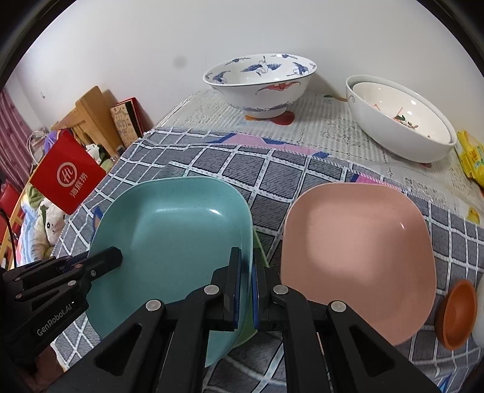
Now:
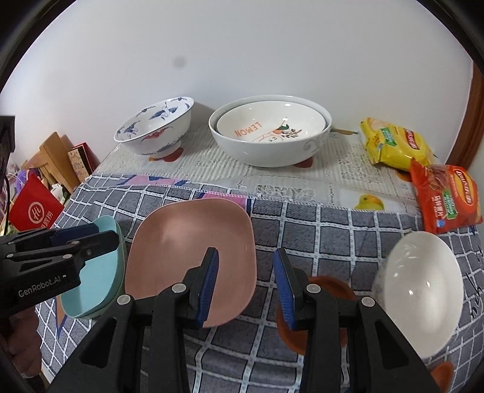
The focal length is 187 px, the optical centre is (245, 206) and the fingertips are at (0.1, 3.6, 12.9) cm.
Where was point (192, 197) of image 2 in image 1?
[344, 177]
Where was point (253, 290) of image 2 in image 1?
[433, 299]
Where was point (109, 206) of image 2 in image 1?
[203, 170]
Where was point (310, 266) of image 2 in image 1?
[446, 269]
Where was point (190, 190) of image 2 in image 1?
[340, 168]
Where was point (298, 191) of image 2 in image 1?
[434, 193]
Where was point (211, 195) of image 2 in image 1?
[366, 180]
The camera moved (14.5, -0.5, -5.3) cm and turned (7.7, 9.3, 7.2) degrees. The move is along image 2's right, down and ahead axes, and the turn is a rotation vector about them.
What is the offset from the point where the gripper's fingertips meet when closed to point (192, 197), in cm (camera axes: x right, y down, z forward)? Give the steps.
Match in image 1: (344, 177)
Lens distortion: too large to triangulate
Depth by eye ≈ 24.8 cm
Right of the camera ≈ -7.3 cm
Down from the camera ≈ -1.2 cm
From the fingertips = (right, down, depth) − fingertips = (-7.3, -1.2, 24.8) − (0.1, 3.6, 12.9) = (-7.4, -4.8, 11.9) cm
Between the fingers? no
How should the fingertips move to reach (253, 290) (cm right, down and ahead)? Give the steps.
Match in image 1: (433, 299)
Lens distortion: too large to triangulate
Depth by eye ≈ 14.5 cm
Right of the camera ≈ 0.6 cm
Down from the camera ≈ 7.1 cm
From the fingertips = (right, down, depth) − fingertips = (0.6, 7.1, 14.5) − (0.1, 3.6, 12.9) = (0.5, 3.5, 1.6) cm
Between the fingers? no
